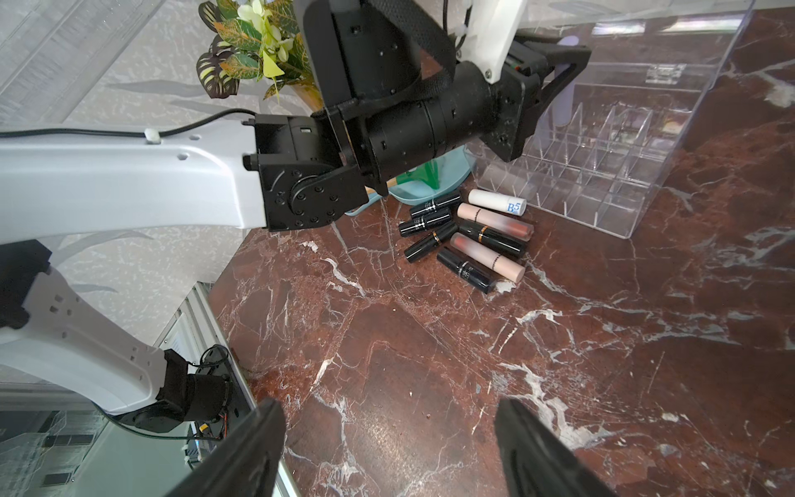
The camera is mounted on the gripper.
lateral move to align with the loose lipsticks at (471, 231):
right: 10.0 cm
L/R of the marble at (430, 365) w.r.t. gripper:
right
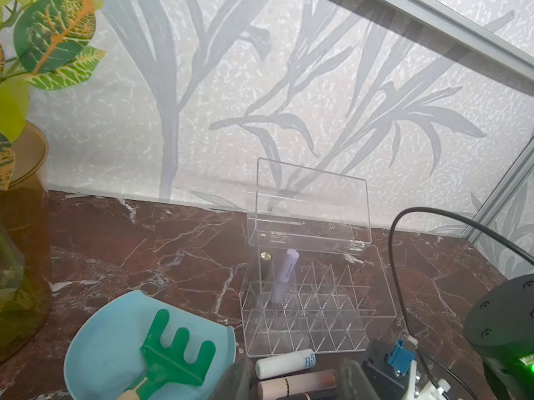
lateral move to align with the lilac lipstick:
left: 0.9 cm
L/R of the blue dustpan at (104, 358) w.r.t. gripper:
left
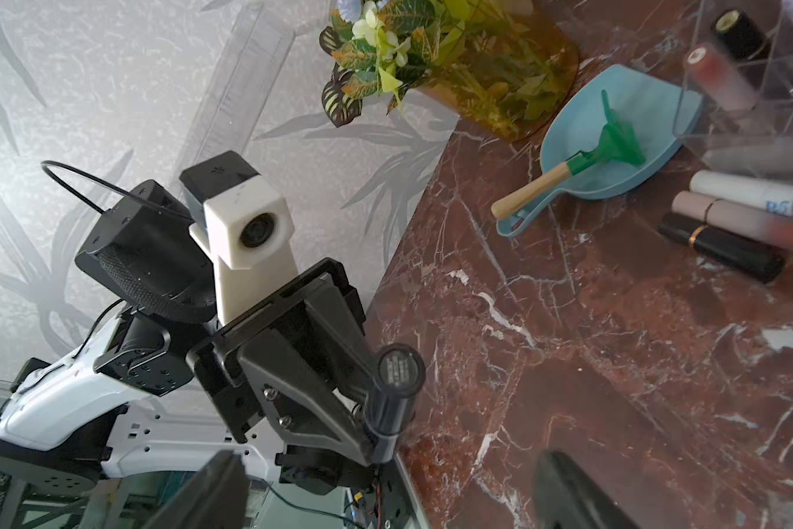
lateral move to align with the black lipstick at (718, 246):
right: 23.6 cm
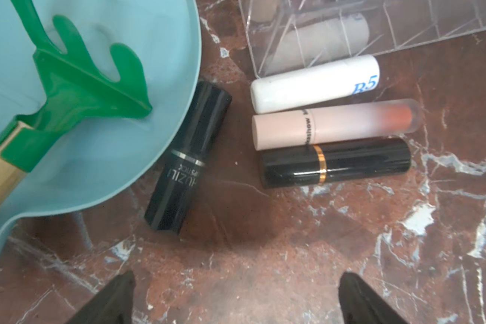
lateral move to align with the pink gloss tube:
right: 5.3 cm
